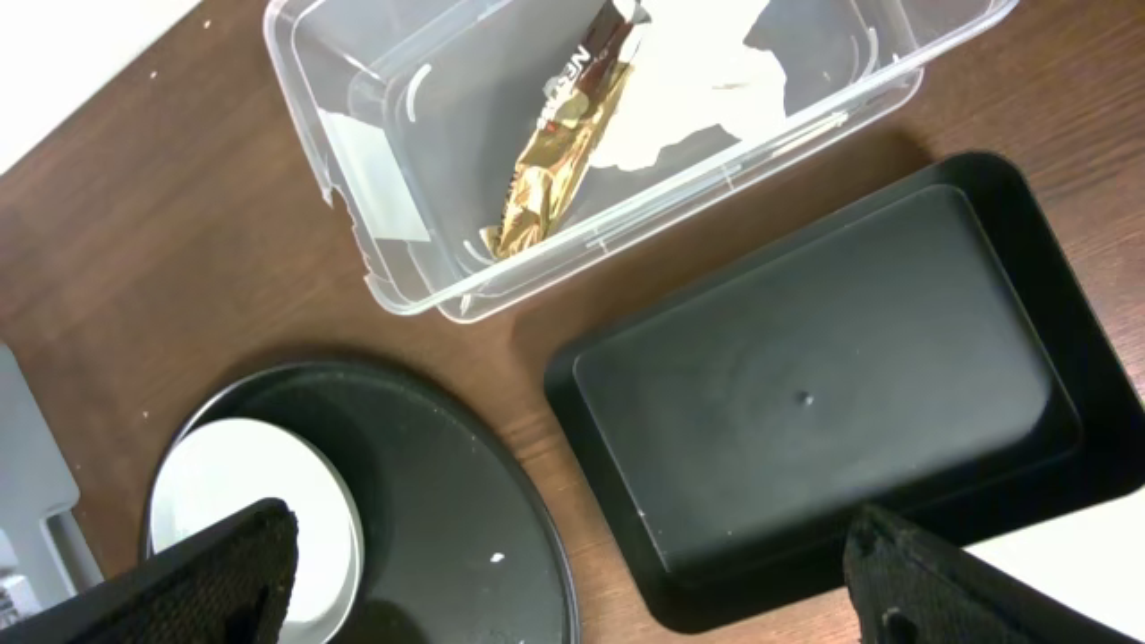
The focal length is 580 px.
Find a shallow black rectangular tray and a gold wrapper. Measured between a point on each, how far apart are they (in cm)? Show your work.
Shallow black rectangular tray: pixel (841, 394), depth ≈ 34.0 cm
Gold wrapper: pixel (564, 145), depth ≈ 32.8 cm
Offset across the image ≈ 21.6 cm
Depth offset = 34.0 - 32.8 = 1.2 cm
Straight-line distance = √(offset across the image² + depth offset²) = √(21.6² + 1.2²) = 21.6 cm
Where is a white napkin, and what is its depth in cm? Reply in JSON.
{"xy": [718, 90], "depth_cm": 32.7}
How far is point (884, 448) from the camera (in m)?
0.336
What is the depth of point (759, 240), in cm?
34.9
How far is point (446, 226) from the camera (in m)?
0.391
